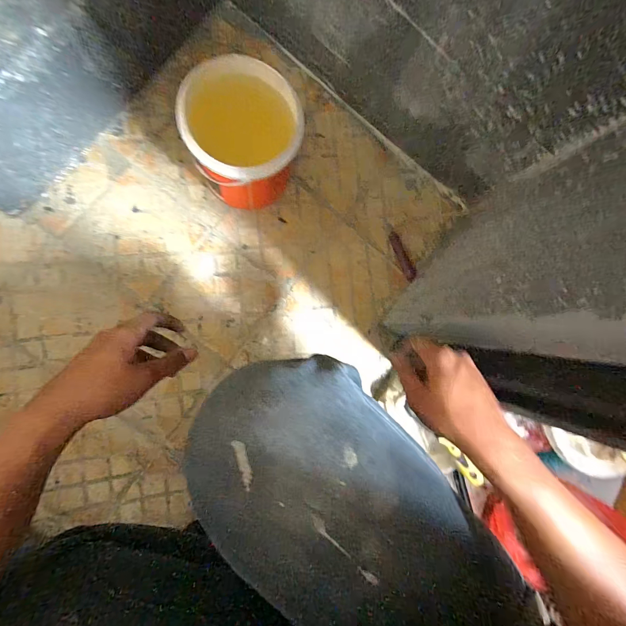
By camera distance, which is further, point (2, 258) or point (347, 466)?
point (2, 258)

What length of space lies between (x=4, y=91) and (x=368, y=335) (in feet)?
2.320

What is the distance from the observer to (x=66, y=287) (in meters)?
0.625

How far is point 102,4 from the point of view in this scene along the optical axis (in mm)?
486

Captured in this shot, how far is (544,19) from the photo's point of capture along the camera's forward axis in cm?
40.7

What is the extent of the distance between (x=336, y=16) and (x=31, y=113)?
0.541 m

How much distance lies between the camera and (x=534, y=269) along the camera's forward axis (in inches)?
14.89

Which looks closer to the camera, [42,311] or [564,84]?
[564,84]

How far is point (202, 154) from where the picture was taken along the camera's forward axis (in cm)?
49.5

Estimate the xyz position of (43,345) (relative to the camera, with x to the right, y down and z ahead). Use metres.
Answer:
(-0.509, 0.061, 0.608)

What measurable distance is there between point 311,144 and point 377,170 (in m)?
0.158

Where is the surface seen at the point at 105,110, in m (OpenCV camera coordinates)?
(-0.388, -0.378, 0.601)

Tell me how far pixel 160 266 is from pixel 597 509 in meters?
0.946

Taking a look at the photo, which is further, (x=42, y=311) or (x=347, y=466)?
(x=42, y=311)

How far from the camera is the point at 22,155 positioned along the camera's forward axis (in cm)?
53.9

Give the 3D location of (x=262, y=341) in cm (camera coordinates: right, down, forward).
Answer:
(-10.7, 6.0, 67.8)

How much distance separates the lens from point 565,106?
46.8 cm

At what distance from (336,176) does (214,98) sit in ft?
0.931

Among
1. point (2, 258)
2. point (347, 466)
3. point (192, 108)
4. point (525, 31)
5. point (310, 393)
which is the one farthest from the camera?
point (2, 258)

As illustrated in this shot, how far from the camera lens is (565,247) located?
1.179ft

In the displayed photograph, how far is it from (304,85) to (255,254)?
0.390 m

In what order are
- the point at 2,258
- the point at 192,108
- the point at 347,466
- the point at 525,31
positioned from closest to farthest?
the point at 347,466 < the point at 525,31 < the point at 192,108 < the point at 2,258

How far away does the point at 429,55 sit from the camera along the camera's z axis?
0.534 meters
